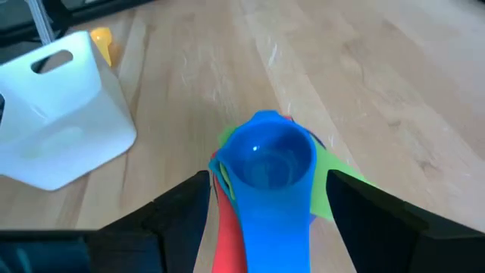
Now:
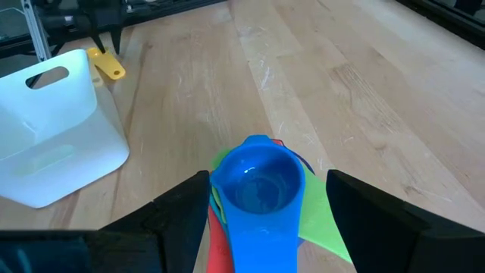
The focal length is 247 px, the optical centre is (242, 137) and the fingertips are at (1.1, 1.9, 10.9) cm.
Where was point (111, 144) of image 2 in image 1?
[117, 127]
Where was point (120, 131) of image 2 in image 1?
[127, 114]
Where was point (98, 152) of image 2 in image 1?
[105, 134]
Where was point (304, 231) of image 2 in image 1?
[316, 207]
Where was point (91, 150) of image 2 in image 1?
[98, 133]
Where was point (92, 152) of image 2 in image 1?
[99, 135]
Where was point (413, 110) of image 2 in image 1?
[430, 84]
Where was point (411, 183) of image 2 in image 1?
[427, 159]
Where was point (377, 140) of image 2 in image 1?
[392, 116]
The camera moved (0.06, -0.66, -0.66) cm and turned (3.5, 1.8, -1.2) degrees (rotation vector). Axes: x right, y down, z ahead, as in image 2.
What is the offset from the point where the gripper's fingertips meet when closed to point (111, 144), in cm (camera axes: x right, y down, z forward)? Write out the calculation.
In image 1: (117, 127)
Lens distortion: small
With the camera's turn undone = (117, 127) rotated by (-3.5, -1.8, 1.2) degrees = (107, 139)
Disparity in y = 139 - 144 = -5 px, too small to triangulate
Estimated depth ≈ 27.7 cm
Right of the camera ≈ -14.9 cm
Down from the camera ≈ 0.7 cm
Offset = (right, down, depth) - fingertips = (-14.9, 0.7, 27.7) - (1.1, 1.9, 10.9) = (-16.0, -1.2, 16.8) cm
Between the fingers? no
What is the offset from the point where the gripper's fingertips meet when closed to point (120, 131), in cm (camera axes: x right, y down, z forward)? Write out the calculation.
In image 1: (127, 114)
Lens distortion: small
With the camera's turn undone = (127, 114) rotated by (-3.5, -1.8, 1.2) degrees = (118, 126)
Disparity in y = 126 - 131 = -5 px, too small to triangulate
Estimated depth ≈ 31.5 cm
Right of the camera = (x - centre x) × depth / focal length = (120 - 242) × 31.5 / 247 = -15.6 cm
Down from the camera = (y - centre y) × depth / focal length = (131 - 137) × 31.5 / 247 = -0.8 cm
Offset = (right, down, depth) - fingertips = (-15.6, -0.8, 31.5) - (1.1, 1.9, 10.9) = (-16.7, -2.7, 20.6) cm
Between the fingers? no
